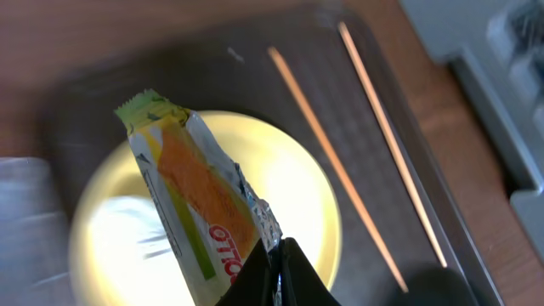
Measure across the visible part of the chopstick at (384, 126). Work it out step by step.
True size ~ 24.8 cm
Edge pixels: (341, 23), (445, 267)
Size in pixels = sqrt((445 - 341)**2 + (267 - 23)**2) = 265 px
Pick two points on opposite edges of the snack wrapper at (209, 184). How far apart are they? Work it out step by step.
True size ~ 3.5 cm
Edge pixels: (156, 207), (240, 172)
Size in pixels = sqrt((240 - 156)**2 + (207 - 172)**2) = 91 px
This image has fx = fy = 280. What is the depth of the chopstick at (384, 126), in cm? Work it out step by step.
Distance from the camera = focal length * true size / size in pixels = 280 * 24.8 / 265 = 26.2 cm
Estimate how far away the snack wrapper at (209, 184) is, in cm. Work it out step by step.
Distance from the camera = focal length * true size / size in pixels = 280 * 3.5 / 91 = 10.8 cm
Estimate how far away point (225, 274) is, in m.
0.097
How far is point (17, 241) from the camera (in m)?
0.193
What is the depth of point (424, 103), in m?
0.275
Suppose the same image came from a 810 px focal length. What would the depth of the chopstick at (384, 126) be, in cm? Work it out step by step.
Distance from the camera = focal length * true size / size in pixels = 810 * 24.8 / 265 = 75.8 cm
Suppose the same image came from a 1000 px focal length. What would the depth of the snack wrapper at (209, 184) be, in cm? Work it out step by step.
Distance from the camera = focal length * true size / size in pixels = 1000 * 3.5 / 91 = 38.5 cm
